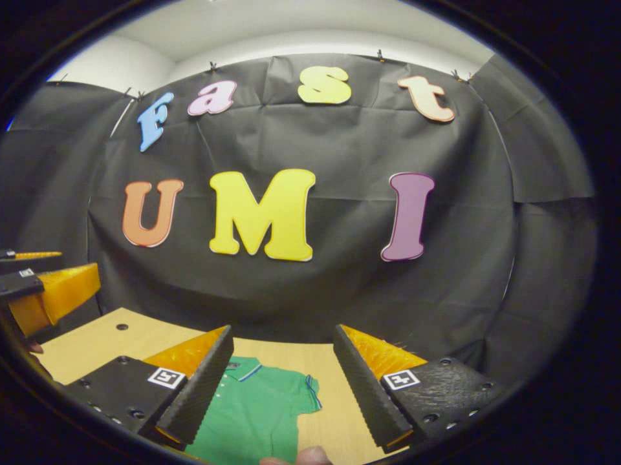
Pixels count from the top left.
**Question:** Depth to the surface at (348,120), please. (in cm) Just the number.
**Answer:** 61.9

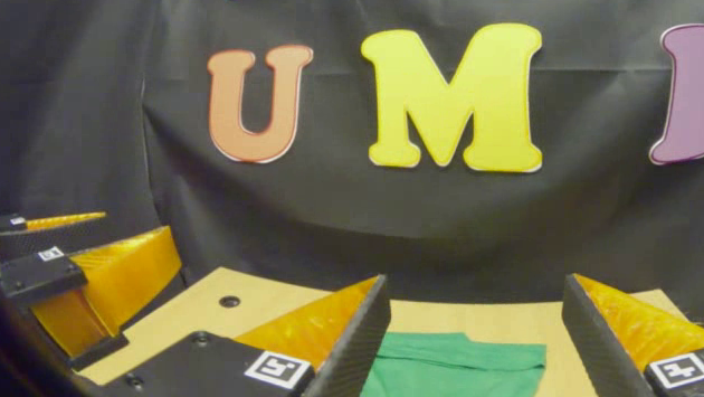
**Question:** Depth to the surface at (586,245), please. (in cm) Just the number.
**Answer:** 61.7

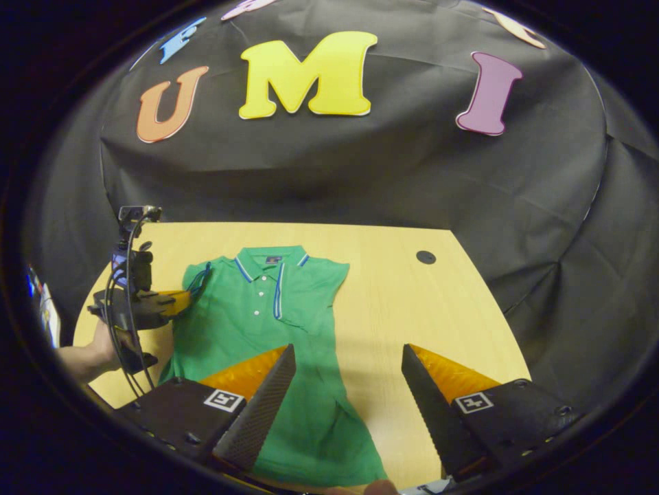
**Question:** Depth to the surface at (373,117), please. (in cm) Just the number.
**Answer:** 42.8

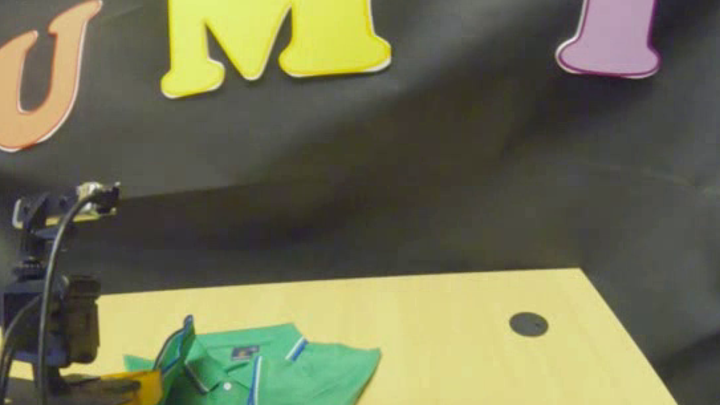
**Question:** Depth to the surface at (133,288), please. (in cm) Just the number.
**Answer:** 75.1

